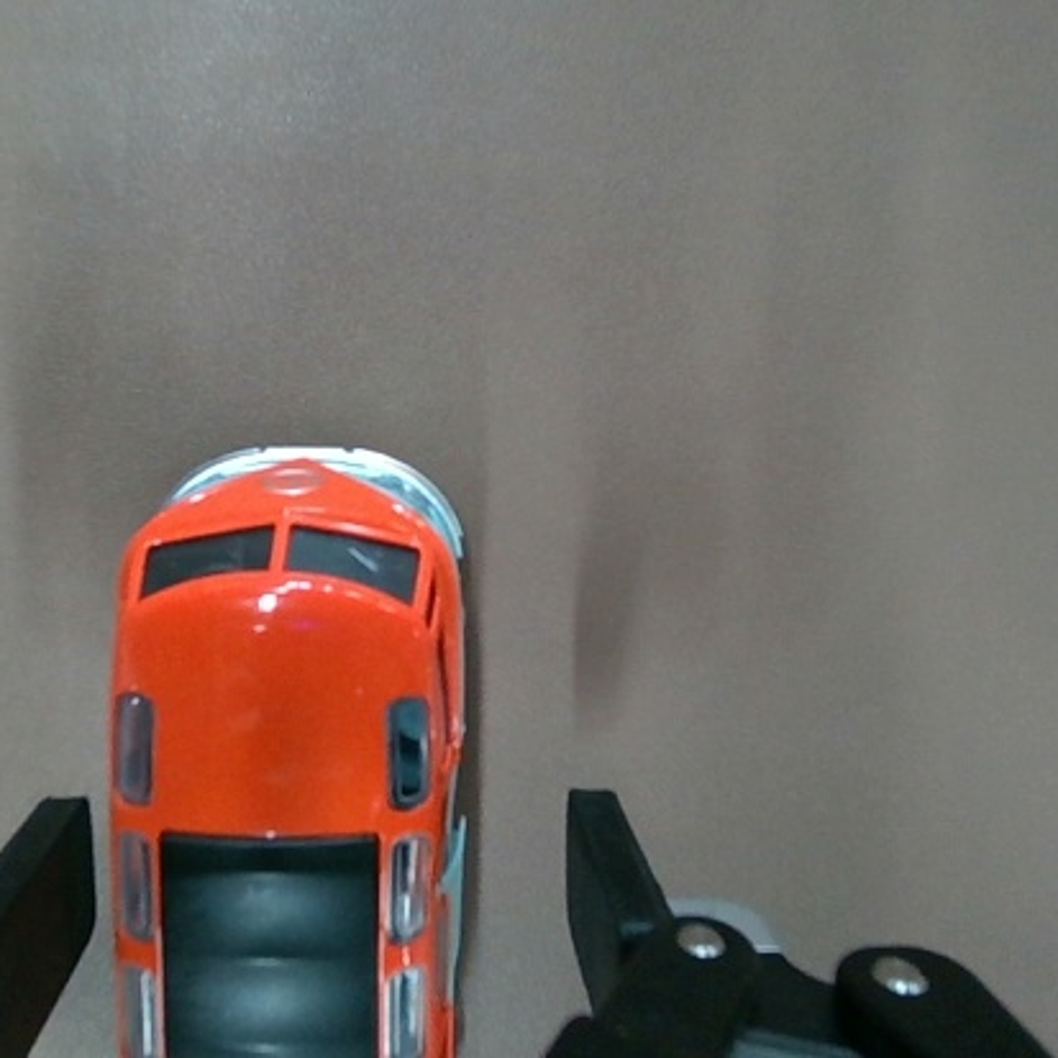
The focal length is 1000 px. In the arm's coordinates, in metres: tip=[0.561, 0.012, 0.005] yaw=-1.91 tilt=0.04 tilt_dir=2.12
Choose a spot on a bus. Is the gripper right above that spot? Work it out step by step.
Bus: at (285, 713)
Where the gripper would land: (332, 829)
Error right in the picture ≈ -0.002 m
Error up in the picture ≈ 0.034 m
Picture right, in the arm's axes = (cos(yaw), sin(yaw)) = (cos(-1.91), sin(-1.91)) = (-0.333, -0.943)
Picture up, in the arm's axes = (-sin(yaw), cos(yaw)) = (0.943, -0.333)
Move = error right * picture right + error up * picture up = -0.002 * (-0.333, -0.943) + 0.034 * (0.943, -0.333) = (0.033, -0.009) m
New position = tip + move = (0.561, 0.012) + (0.033, -0.009) = (0.594, 0.003) m
Length of the move = sqrt(0.033^2 + (-0.009)^2) = 0.034 m
Lined up (within 0.02 m)? 0.034 >= 0.02, so no
